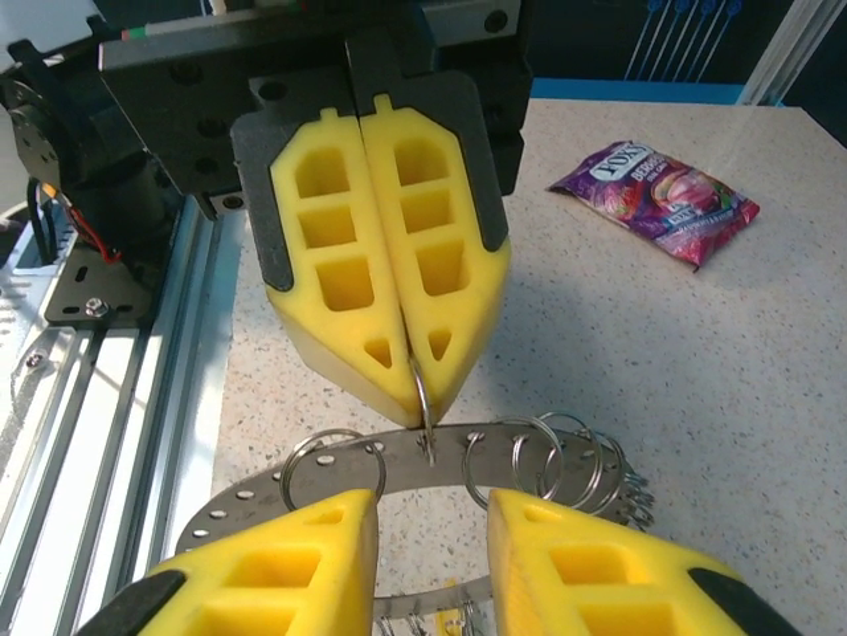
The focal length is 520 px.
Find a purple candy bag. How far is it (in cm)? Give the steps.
Location: (659, 198)
Opposite edges: (586, 159), (731, 236)
Span in pixels = √((731 − 586)² + (236 − 159)²) = 164 px
Actual span ≈ 15.8 cm
Distance from the camera = focal length × actual span / span in pixels = 520 × 15.8 / 164 = 50.1 cm
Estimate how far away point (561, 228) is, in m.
0.480
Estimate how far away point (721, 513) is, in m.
0.320
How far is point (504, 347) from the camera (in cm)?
38.6
